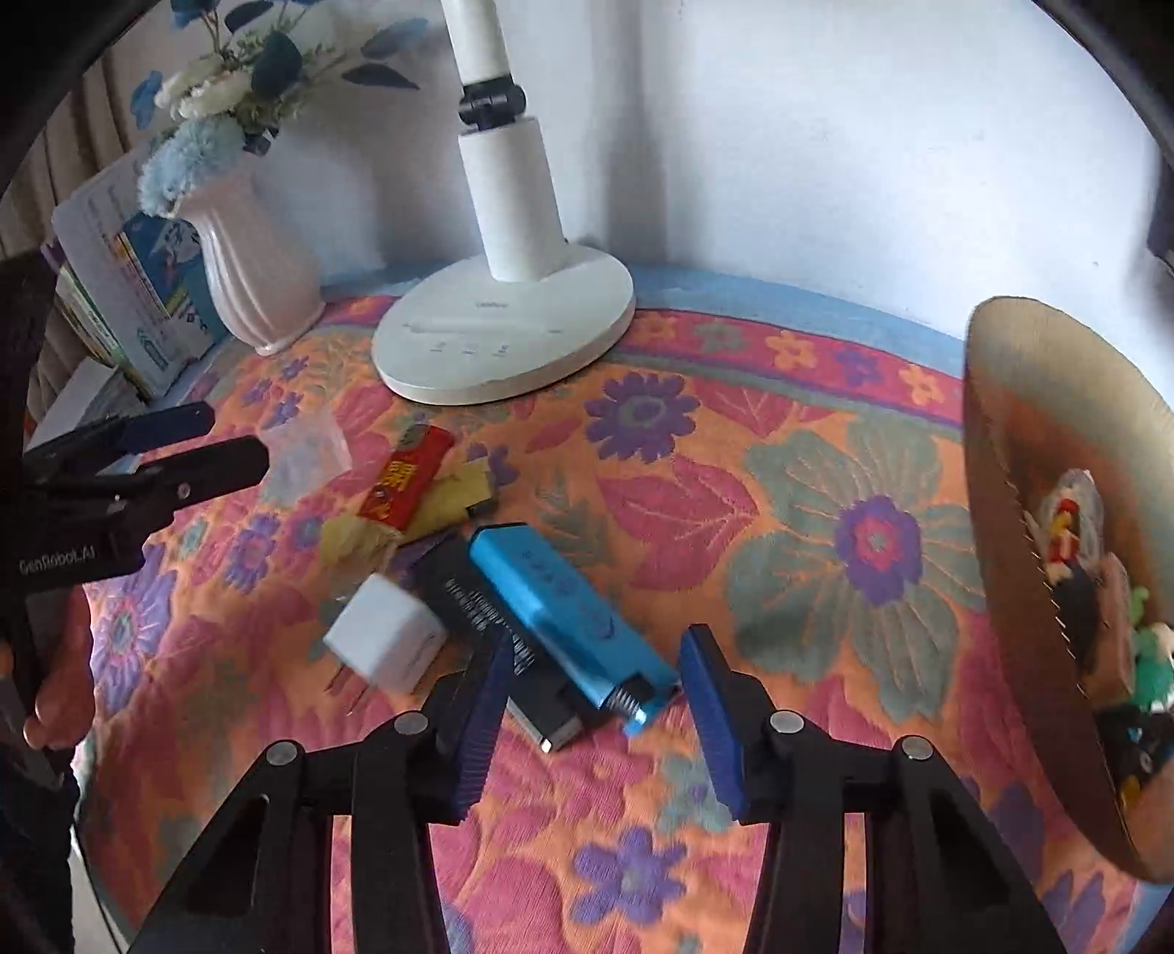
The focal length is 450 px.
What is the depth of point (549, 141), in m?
0.229
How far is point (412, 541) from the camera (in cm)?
16.7
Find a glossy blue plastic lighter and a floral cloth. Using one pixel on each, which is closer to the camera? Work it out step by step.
Glossy blue plastic lighter: at (613, 667), depth: about 11.6 cm
Floral cloth: at (768, 485), depth: about 16.5 cm
Depths: 11.6 < 16.5
Closer to the camera: glossy blue plastic lighter
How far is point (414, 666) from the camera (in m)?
0.131
